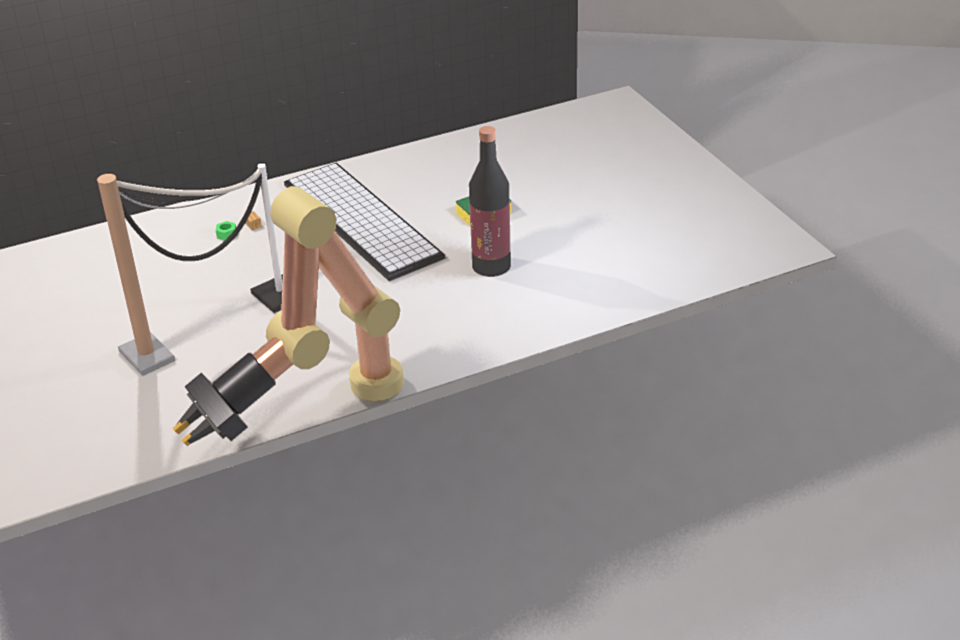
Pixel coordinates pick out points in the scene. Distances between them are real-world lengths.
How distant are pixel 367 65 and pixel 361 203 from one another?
0.528m

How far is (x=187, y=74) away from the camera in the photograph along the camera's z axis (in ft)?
10.002

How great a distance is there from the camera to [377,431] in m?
3.257

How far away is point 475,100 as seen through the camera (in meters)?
3.421

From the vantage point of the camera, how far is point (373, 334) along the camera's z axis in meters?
2.283

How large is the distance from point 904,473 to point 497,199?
3.964 ft

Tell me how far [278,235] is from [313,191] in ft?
0.493

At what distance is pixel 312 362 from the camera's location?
218.1 centimetres

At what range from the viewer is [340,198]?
2.863 metres

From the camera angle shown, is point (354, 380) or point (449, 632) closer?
point (354, 380)

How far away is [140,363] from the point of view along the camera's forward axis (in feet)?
8.043

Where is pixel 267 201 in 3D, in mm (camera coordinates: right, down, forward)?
(-384, -214, 2490)

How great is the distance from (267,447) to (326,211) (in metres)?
0.453

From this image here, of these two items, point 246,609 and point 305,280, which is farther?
point 246,609

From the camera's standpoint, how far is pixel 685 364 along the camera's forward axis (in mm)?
3419

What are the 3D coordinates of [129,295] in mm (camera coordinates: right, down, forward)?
(-607, -42, 2389)

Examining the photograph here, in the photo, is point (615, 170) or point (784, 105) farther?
point (784, 105)
